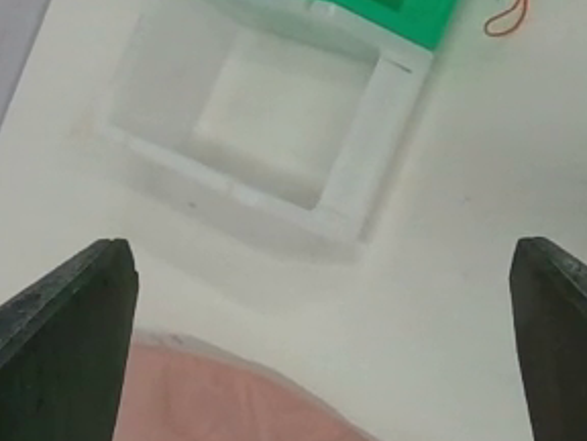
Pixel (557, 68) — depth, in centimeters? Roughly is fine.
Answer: Looks like 48 cm.
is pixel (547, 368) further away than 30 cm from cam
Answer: No.
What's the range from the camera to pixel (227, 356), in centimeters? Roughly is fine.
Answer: About 56 cm from the camera.
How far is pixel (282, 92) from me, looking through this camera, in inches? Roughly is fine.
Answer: It's about 23 in away.
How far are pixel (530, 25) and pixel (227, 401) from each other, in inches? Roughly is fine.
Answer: Best guess: 11 in.
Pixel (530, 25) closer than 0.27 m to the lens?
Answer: No.
